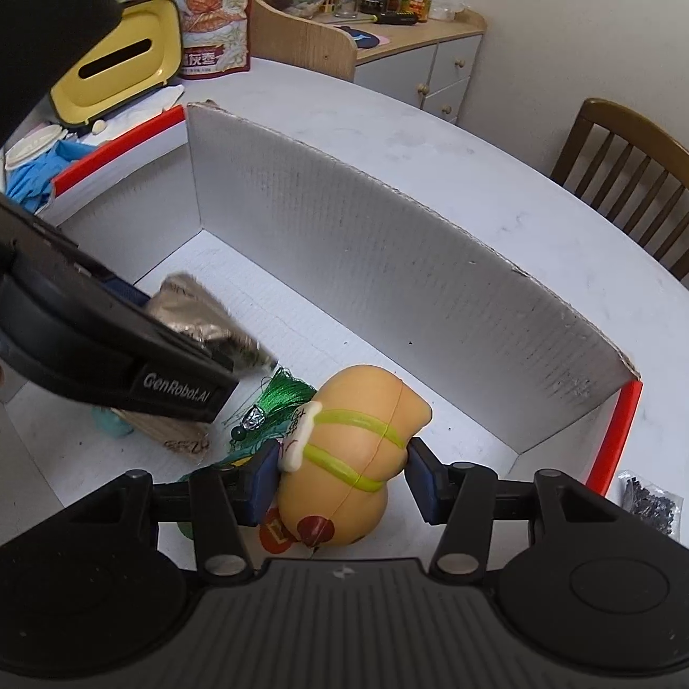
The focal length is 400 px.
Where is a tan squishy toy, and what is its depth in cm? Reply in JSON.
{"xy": [344, 441], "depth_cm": 11.7}
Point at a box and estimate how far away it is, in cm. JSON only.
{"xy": [333, 266], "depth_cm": 21.4}
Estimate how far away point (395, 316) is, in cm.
20.9
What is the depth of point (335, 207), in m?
0.182
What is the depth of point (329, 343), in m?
0.241
